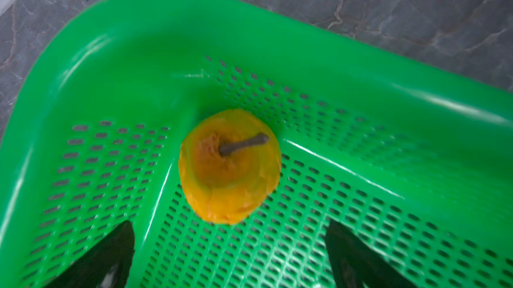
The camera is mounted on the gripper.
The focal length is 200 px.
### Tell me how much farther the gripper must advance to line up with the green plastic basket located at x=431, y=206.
3.1 cm

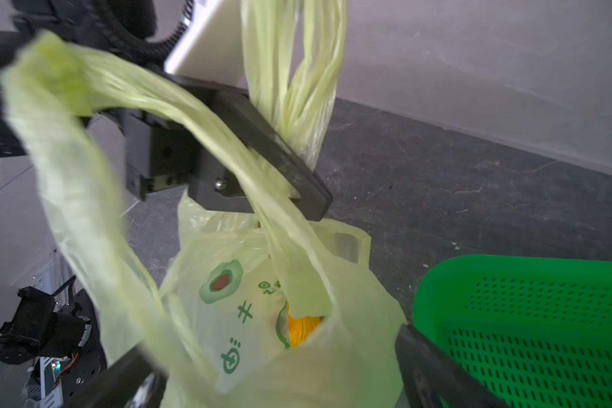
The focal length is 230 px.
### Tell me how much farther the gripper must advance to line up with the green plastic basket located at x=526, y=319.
11.3 cm

